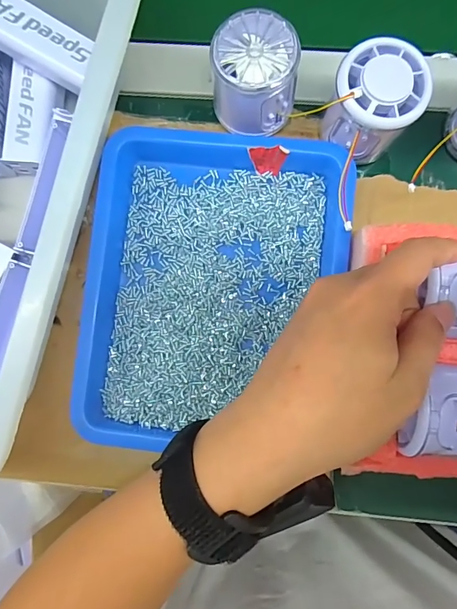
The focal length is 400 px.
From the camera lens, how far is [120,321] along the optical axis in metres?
0.296

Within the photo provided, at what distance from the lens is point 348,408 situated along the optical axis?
0.170m

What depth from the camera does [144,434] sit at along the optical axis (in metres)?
0.277

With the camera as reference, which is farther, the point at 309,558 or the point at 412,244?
the point at 309,558

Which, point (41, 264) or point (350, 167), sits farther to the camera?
point (350, 167)

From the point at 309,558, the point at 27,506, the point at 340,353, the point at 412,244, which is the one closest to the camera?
the point at 340,353

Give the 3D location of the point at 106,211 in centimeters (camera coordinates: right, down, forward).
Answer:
(-8.5, -6.5, 28.1)

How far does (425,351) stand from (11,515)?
63.9 cm

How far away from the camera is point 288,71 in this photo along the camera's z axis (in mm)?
250

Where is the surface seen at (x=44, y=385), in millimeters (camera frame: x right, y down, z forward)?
(-137, 60, 301)

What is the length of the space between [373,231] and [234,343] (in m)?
0.119

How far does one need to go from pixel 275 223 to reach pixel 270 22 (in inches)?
4.86

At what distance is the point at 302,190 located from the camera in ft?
0.960

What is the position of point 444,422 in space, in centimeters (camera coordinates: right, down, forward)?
(11.4, 6.3, 21.5)

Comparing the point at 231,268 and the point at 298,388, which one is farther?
the point at 231,268

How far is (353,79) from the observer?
0.251 m

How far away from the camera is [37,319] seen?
215mm

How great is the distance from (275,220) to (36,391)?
216mm

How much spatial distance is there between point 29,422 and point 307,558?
0.766ft

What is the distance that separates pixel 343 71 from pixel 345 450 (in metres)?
0.216

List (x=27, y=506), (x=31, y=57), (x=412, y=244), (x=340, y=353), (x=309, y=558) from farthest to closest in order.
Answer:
1. (x=27, y=506)
2. (x=309, y=558)
3. (x=31, y=57)
4. (x=412, y=244)
5. (x=340, y=353)

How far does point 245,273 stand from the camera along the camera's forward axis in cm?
29.3

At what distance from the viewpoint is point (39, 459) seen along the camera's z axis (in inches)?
12.09
